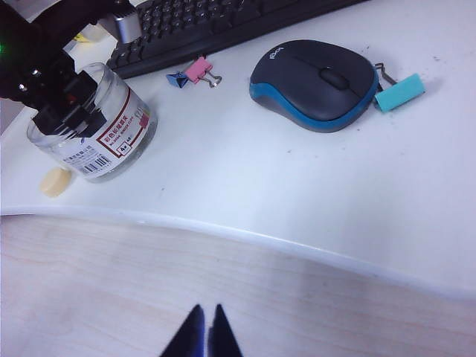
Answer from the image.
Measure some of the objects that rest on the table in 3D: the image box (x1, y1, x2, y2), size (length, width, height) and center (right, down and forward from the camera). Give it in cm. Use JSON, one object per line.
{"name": "teal binder clip", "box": [375, 63, 425, 112], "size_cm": [2.3, 1.9, 1.5], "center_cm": [9.6, -4.8, 19.9]}

